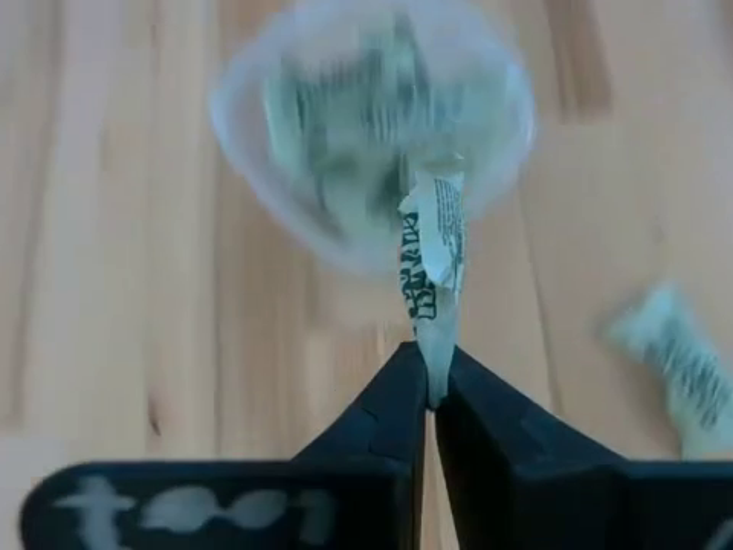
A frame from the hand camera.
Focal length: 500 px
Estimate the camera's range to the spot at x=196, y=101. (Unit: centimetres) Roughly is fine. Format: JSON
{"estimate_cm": 22}
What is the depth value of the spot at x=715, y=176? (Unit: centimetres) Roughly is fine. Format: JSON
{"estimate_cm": 19}
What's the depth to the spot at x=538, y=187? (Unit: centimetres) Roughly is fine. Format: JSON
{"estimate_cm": 19}
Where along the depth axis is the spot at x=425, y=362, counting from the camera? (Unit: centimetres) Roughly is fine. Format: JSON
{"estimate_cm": 9}
